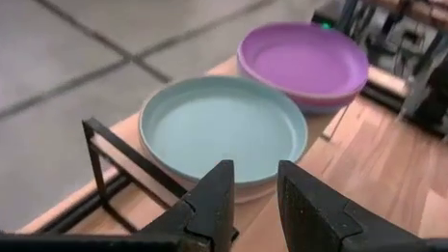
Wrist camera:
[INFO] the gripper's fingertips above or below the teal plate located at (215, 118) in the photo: below
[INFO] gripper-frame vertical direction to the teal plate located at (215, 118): down
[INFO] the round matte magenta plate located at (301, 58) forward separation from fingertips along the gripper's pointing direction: 42 cm
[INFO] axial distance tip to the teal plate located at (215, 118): 27 cm
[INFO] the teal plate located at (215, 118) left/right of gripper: left
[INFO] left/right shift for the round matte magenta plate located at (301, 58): 10 cm to the right
